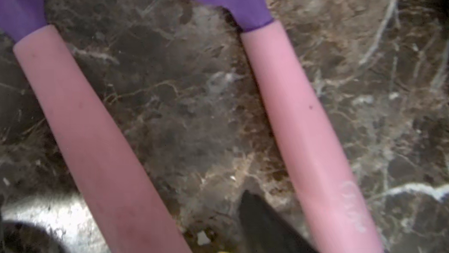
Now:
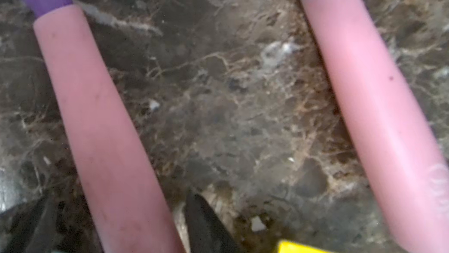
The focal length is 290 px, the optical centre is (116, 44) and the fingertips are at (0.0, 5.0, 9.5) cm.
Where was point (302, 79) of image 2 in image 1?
[242, 105]
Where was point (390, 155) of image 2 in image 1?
[311, 173]
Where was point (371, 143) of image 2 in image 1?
[297, 163]
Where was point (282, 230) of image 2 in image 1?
[225, 243]
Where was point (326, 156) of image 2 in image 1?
[263, 175]
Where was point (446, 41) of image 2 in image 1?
[362, 74]
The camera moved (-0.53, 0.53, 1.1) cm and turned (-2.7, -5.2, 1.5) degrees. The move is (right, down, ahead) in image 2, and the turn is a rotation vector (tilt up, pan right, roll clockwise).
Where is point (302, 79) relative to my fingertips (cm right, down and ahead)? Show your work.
Same point in image 1: (242, 105)
Lens distortion: small
With the camera's turn undone = (242, 105) rotated by (2.7, 5.2, -1.5) degrees = (275, 90)
Parallax in x = 275 - 302 = -27 px
Pixels from centre = 275 - 116 = 159 px
Depth = (focal length * move right - pixels from centre * move ahead) / parallax = (290 * (-0.53) - 159 * 1.1) / (-27) = (-153.7 - 174.9) / (-27) = -328.6 / (-27) = 12.2 cm
Right of the camera = (x - centre x) * depth / focal length = (302 - 116) * 12.2 / 290 = 7.8 cm
Down from the camera = (y - centre y) * depth / focal length = (79 - 44) * 12.2 / 290 = 1.5 cm
Offset = (right, down, depth) - fingertips = (7.8, 1.5, 12.2) - (0.0, 5.0, 9.5) = (7.8, -3.5, 2.7) cm
Would the fingertips close on that exact spot? no
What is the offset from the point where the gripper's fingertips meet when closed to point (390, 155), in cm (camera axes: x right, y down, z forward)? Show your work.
Same point in image 1: (311, 173)
Lens distortion: small
With the camera's turn undone = (311, 173) rotated by (2.7, 5.2, -1.5) degrees = (351, 159)
Parallax in x = 351 - 390 = -39 px
Pixels from centre = 351 - 116 = 235 px
Depth = (focal length * move right - pixels from centre * move ahead) / parallax = (290 * (-0.53) - 235 * 1.1) / (-39) = (-153.7 - 258.5) / (-39) = -412.2 / (-39) = 10.6 cm
Right of the camera: about 10.1 cm
Down from the camera: about 3.8 cm
Offset = (right, down, depth) - fingertips = (10.1, 3.8, 10.6) - (0.0, 5.0, 9.5) = (10.1, -1.2, 1.1) cm
Would the fingertips close on that exact spot? no
